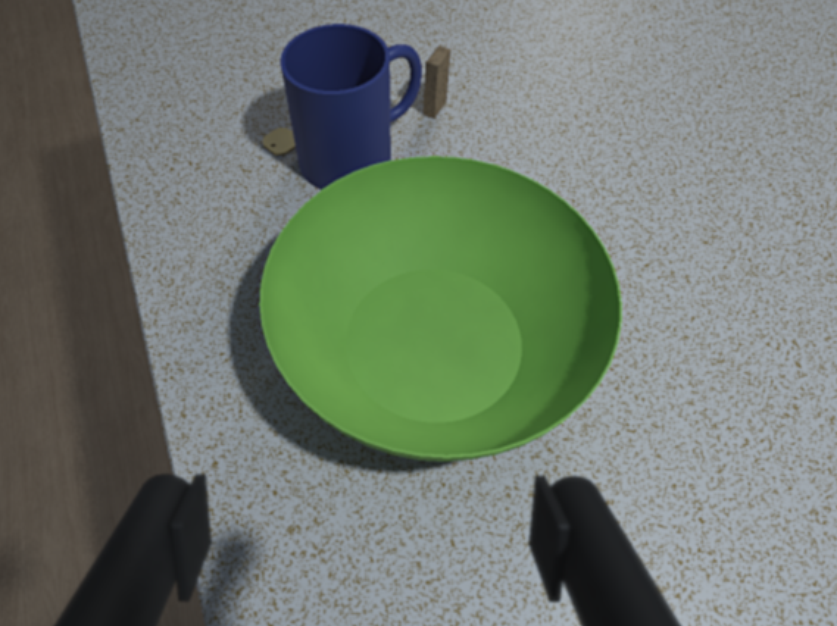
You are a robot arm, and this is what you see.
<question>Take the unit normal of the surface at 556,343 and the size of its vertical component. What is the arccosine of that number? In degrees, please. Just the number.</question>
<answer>47</answer>
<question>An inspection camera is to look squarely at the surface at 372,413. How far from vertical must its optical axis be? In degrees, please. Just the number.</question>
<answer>43</answer>
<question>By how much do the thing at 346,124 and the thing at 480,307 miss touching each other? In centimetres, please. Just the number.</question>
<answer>4.5</answer>
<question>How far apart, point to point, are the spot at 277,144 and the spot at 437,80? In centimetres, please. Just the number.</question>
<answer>14.3</answer>
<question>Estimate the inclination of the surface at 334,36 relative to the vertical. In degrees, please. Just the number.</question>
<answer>0</answer>
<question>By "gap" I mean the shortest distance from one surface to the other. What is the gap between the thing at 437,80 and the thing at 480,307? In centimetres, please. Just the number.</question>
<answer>11.9</answer>
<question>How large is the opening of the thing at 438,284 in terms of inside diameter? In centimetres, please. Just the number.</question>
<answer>20.9</answer>
